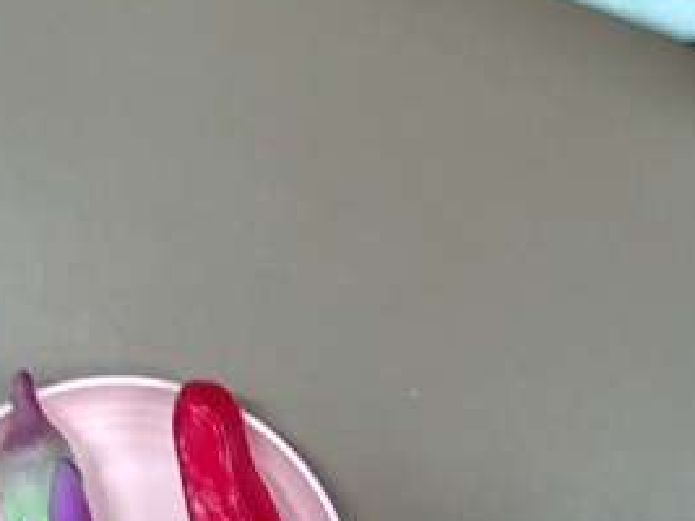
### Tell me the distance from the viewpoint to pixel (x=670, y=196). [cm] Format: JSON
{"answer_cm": 47.9}

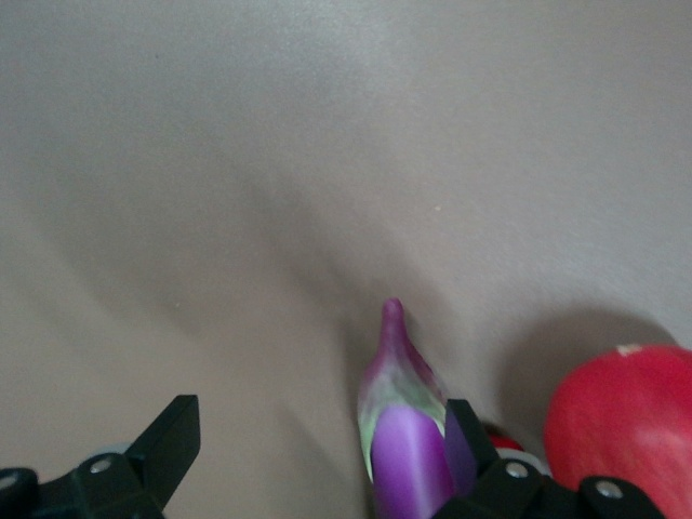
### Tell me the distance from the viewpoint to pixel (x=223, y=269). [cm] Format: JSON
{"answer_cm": 19.6}

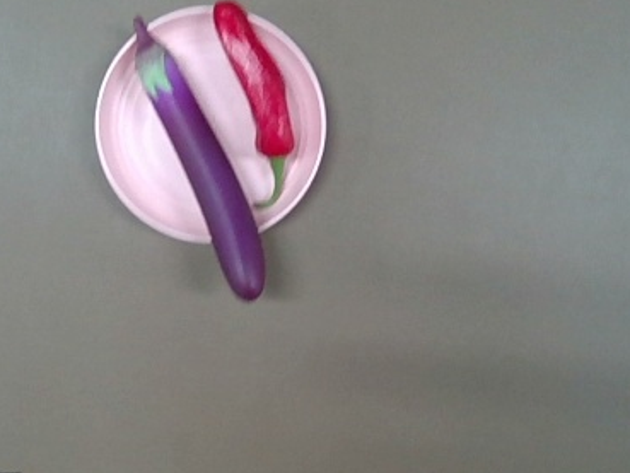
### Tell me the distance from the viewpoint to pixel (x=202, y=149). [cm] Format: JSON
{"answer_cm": 54.1}

